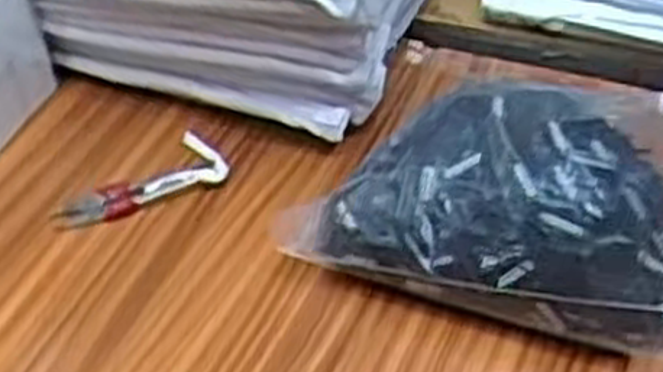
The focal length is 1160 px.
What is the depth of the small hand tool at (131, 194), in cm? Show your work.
Opposite edges: (62, 227), (207, 142)
Actual size across the view ≈ 10.5 cm
Size in pixels = √((207 - 62)² + (227 - 142)²) = 168 px
Distance from the camera = focal length · actual size / size in pixels = 1160 · 10.5 / 168 = 72.5 cm
